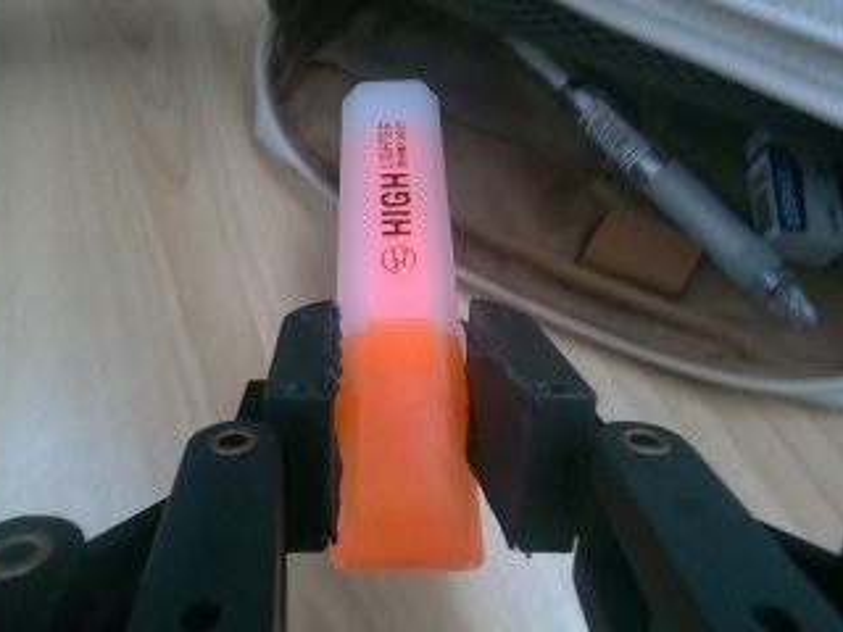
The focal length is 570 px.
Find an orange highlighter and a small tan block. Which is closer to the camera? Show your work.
Orange highlighter: pixel (399, 304), depth ≈ 9.1 cm
Small tan block: pixel (638, 248), depth ≈ 15.4 cm
Depths: 9.1 < 15.4
Closer to the camera: orange highlighter
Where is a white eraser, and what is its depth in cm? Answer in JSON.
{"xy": [796, 198], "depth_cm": 15.4}
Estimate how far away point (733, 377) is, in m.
0.14
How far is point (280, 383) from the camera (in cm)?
7.3
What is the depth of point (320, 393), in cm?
7.0
